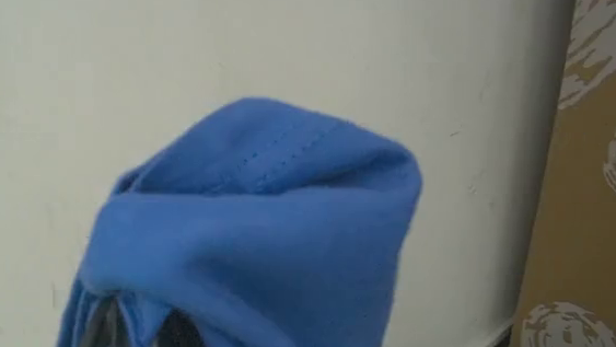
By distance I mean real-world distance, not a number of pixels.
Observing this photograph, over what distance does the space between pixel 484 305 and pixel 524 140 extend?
333mm

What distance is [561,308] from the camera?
114.7 centimetres

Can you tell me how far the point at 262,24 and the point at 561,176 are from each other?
0.715m

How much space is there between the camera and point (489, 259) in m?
1.139

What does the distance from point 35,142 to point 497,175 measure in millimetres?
844

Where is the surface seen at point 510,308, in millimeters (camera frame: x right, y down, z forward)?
(426, 296, 1293)

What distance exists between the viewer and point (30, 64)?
40.3 cm

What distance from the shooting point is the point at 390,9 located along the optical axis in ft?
2.381

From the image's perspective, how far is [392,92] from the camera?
0.770m

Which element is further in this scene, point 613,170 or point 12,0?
point 613,170

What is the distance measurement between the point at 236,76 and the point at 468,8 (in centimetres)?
42.4

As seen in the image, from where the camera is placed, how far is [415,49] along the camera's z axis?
0.783 meters

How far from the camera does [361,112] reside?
73.1 centimetres

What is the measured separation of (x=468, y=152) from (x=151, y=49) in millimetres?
621

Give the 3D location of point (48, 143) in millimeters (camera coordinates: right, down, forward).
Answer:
(-216, -28, 428)

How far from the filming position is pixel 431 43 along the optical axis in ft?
2.652

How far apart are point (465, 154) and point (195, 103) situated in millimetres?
549

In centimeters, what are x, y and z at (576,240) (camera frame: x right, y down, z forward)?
(46.3, 12.4, 109.8)

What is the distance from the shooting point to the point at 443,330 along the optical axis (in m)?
1.081
